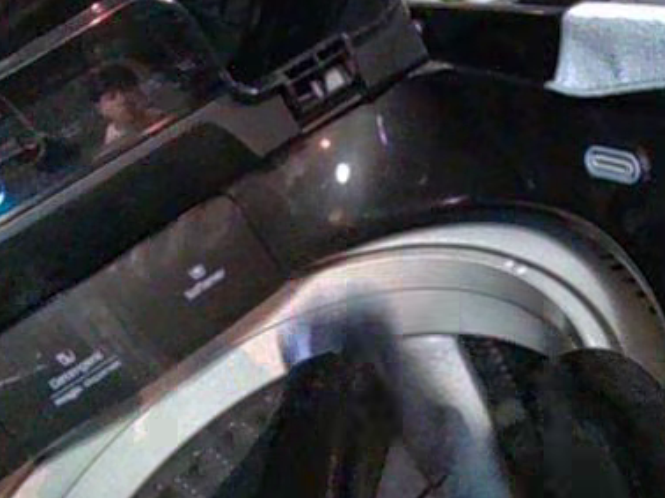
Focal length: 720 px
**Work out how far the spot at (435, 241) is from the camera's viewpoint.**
0.486 metres

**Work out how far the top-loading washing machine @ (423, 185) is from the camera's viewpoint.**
0.485 metres

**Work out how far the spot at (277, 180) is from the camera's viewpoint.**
0.477 metres

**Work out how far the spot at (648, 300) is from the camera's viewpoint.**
0.388 metres

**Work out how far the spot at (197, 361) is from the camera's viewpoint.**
0.518 metres

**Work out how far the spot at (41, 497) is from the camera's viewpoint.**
0.488 metres

